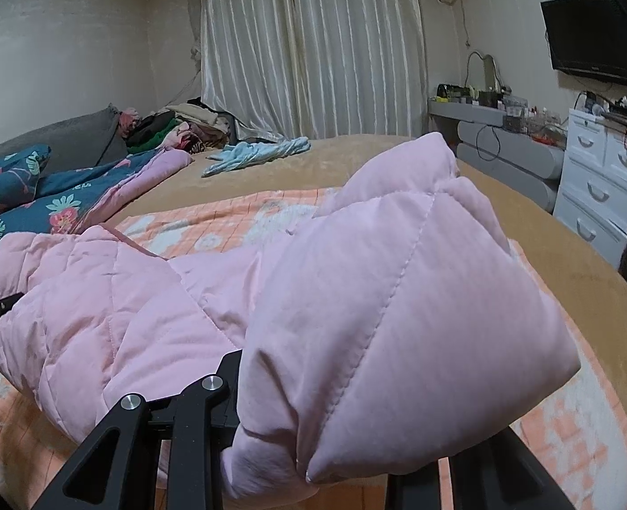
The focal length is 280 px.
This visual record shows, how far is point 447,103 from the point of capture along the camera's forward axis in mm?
2005

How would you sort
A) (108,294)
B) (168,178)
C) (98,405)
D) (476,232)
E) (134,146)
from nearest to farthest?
(476,232), (98,405), (108,294), (168,178), (134,146)

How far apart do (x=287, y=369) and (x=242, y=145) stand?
4.404 ft

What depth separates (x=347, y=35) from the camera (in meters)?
2.001

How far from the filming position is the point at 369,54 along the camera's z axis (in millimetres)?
2104

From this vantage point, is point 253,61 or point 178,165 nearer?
point 178,165

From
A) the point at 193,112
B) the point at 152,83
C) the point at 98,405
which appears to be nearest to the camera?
the point at 98,405

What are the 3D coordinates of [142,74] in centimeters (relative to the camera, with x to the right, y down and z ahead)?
(-182.8, -198.5, 206.0)

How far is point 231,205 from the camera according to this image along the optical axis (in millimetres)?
679

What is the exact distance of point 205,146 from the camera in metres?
2.043

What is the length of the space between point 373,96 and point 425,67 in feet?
2.210

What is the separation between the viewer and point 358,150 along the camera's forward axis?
46.12 inches

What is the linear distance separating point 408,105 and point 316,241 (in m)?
2.900

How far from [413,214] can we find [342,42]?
2.859 metres

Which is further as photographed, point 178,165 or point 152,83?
point 152,83

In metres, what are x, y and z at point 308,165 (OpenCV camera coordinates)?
(-0.018, -0.335, 0.987)

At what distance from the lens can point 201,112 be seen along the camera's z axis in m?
2.071

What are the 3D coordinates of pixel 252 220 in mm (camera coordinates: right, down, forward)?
(-137, -78, 609)

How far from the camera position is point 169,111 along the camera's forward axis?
1.874 m

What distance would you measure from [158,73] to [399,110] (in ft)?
8.730

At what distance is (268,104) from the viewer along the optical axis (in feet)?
7.882

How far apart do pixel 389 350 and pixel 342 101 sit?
2796 mm

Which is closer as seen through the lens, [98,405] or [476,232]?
[476,232]
